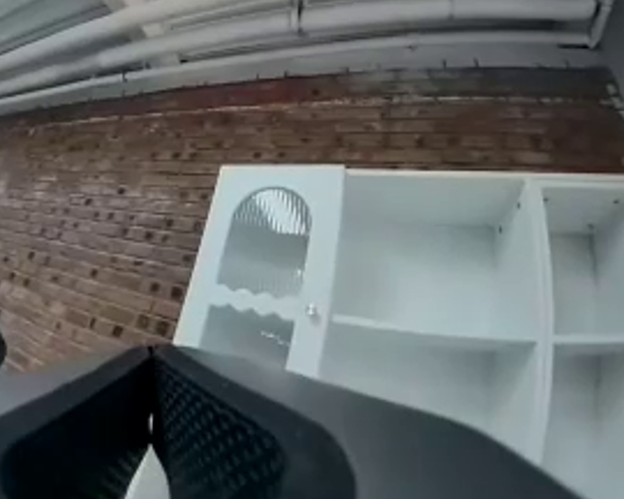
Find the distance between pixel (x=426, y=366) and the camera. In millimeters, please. 895
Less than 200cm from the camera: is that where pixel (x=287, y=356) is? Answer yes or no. yes
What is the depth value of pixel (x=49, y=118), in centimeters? 154.1
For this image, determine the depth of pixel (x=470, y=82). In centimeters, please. 124.4
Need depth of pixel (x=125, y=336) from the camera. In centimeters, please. 107.1
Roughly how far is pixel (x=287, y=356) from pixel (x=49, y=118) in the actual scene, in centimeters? 192.5
